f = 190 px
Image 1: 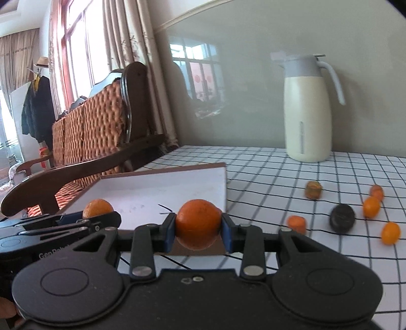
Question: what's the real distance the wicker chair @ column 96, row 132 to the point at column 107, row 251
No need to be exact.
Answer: 915 mm

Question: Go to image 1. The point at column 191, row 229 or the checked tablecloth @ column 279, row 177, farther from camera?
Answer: the checked tablecloth @ column 279, row 177

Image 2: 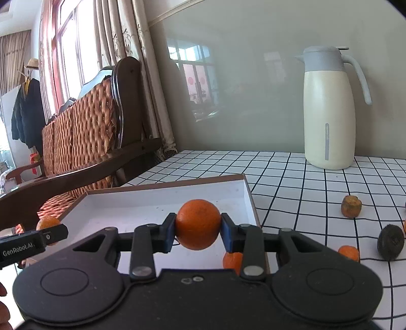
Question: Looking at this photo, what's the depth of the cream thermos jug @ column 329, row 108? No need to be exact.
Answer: 301 mm

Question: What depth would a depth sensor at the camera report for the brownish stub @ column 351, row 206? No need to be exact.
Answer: 202 mm

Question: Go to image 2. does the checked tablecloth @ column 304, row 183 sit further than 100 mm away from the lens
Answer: yes

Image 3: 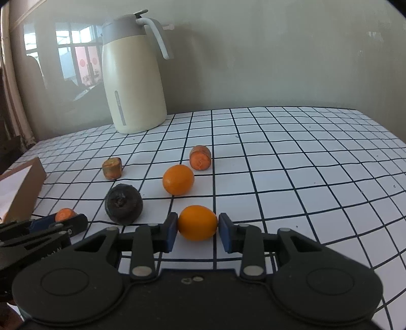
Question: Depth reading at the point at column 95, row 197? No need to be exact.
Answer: 226 mm

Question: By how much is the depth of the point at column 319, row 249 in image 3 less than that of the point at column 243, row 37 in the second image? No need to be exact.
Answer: 380 mm

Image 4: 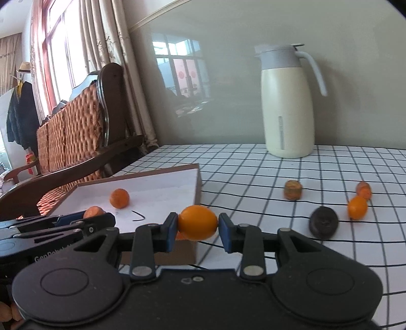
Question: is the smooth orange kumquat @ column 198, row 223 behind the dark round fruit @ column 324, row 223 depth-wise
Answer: no

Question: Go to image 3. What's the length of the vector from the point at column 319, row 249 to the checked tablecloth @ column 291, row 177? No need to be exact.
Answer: 166 mm

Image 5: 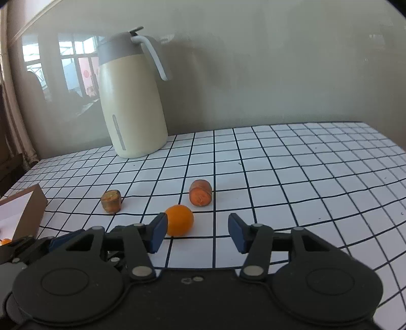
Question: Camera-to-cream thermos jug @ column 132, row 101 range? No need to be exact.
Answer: 335 mm

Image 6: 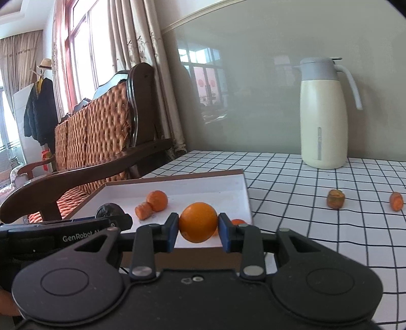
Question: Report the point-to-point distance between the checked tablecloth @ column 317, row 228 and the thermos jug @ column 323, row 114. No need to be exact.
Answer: 267 mm

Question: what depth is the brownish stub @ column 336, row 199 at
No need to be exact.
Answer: 250 mm

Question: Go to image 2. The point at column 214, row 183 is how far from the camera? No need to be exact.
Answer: 318 mm

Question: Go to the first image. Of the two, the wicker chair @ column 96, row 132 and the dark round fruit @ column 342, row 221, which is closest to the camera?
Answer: the dark round fruit

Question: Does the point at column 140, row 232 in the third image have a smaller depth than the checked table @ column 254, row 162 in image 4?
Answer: yes

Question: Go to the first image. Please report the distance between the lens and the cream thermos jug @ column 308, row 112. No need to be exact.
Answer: 375 mm

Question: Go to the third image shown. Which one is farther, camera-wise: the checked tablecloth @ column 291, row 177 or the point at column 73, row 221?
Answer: the checked tablecloth @ column 291, row 177

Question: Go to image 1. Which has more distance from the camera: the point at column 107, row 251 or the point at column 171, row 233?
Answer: the point at column 171, row 233

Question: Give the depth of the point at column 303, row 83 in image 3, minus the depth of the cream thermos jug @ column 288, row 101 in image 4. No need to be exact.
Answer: 62 mm

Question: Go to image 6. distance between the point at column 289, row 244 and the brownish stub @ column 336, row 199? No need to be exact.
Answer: 256 mm

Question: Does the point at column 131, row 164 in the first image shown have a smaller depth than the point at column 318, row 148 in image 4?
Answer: no

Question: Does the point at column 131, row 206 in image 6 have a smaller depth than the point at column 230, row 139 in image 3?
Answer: no

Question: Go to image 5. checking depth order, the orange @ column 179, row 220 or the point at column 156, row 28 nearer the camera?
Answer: the orange @ column 179, row 220

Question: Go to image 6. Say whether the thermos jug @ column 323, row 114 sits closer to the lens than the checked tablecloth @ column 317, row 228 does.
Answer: no

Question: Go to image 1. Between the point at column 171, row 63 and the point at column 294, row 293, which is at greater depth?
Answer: the point at column 171, row 63

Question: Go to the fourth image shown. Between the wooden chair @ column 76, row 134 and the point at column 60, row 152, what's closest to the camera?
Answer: the wooden chair @ column 76, row 134

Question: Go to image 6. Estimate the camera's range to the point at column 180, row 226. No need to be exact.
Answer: 132 mm

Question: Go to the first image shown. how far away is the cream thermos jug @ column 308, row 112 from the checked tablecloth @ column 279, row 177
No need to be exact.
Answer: 175 mm

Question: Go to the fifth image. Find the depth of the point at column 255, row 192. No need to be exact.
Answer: 242 mm

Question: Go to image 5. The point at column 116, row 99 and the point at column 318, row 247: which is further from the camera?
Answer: the point at column 116, row 99

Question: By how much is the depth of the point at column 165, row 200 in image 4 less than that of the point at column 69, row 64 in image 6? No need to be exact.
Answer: 1068 mm

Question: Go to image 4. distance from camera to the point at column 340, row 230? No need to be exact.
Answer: 193 mm

